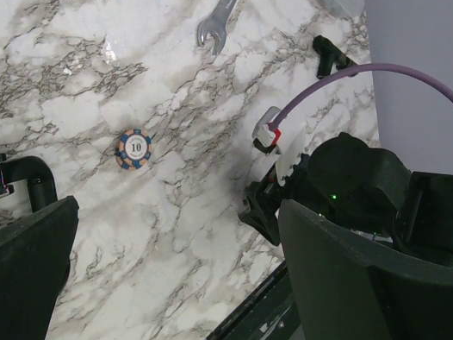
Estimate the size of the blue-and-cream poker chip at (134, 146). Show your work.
Actual span ≈ 4.5 cm
Endpoints: (130, 169), (138, 129)
Apparent span = √((138 − 130)² + (169 − 129)²) = 41 px
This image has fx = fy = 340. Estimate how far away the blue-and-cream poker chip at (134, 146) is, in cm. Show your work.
Distance from the camera = focal length × actual span ÷ apparent span = 340 × 4.5 ÷ 41 = 37.3 cm
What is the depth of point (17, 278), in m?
0.100
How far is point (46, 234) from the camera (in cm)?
12.0
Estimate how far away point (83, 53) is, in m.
0.337
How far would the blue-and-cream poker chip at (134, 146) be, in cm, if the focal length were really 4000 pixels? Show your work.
Distance from the camera = focal length × actual span ÷ apparent span = 4000 × 4.5 ÷ 41 = 439.0 cm
